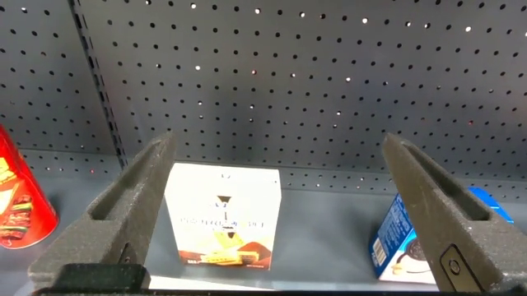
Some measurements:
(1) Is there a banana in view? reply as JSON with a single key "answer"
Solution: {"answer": "no"}
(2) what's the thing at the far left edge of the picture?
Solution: It's a red cylindrical container, like a chips can, with a food picture on it.
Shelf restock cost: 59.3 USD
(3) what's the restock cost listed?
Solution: 59.3 USD
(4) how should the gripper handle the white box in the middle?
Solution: Grip its sides gently, don't crush it
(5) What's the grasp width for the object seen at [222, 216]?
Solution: 11.8 centimeters
